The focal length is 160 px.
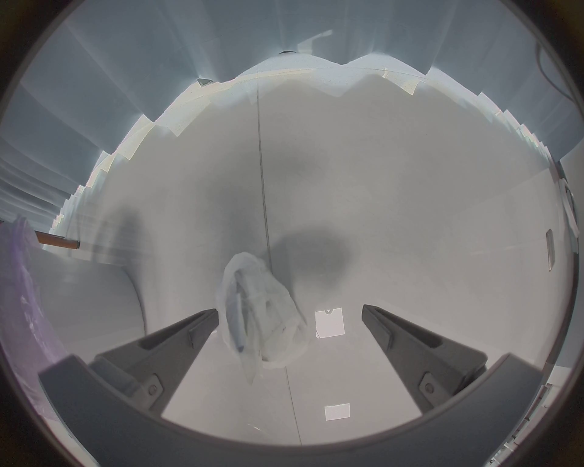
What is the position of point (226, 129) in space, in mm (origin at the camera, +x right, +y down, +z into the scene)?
(-109, -175, 225)

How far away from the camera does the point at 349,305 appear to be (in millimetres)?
153

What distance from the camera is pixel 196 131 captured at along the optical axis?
0.236 meters

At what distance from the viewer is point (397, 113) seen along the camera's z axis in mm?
192

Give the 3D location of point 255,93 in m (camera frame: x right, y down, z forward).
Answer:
(-0.069, -0.276, 0.241)

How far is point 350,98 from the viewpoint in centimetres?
21.1

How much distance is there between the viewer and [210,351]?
157 millimetres

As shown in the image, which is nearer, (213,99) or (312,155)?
(312,155)

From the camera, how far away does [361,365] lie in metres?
0.133

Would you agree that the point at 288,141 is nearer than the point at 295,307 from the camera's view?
No

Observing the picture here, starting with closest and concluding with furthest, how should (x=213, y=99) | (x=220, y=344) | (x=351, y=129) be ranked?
(x=220, y=344), (x=351, y=129), (x=213, y=99)

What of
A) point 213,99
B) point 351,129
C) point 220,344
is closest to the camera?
point 220,344

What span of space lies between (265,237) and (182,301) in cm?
14.4

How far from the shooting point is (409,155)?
17.6 cm

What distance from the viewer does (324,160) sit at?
0.191m

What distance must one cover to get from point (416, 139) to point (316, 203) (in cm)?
19.5

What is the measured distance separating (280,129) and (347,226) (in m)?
0.174

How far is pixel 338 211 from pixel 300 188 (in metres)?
0.052

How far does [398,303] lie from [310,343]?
106 millimetres

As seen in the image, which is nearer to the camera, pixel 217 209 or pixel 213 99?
pixel 217 209

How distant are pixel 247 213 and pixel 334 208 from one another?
104 millimetres

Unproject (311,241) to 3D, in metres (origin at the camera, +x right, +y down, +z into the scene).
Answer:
(0.022, 0.008, 0.172)

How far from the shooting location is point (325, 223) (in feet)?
0.572
